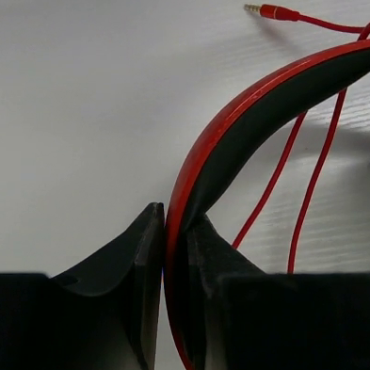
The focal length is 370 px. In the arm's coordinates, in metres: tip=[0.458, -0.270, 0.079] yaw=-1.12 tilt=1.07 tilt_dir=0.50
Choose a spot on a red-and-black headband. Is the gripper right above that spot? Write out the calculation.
Red-and-black headband: at (262, 95)
Where the gripper would land: (174, 211)
Error right in the picture ~ 0.031 m
Error up in the picture ~ 0.032 m
Picture right, in the arm's axes = (cos(yaw), sin(yaw)) = (cos(-1.12), sin(-1.12)) = (0.436, -0.900)
Picture up, in the arm's axes = (-sin(yaw), cos(yaw)) = (0.900, 0.436)
Move = error right * picture right + error up * picture up = 0.031 * (0.436, -0.900) + 0.032 * (0.900, 0.436) = (0.042, -0.014) m
New position = tip + move = (0.458, -0.270) + (0.042, -0.014) = (0.500, -0.284) m
Distance to move = sqrt(0.042**2 + (-0.014)**2) = 0.044 m
Lined up (within 0.02 m)? 0.044 >= 0.02, so no
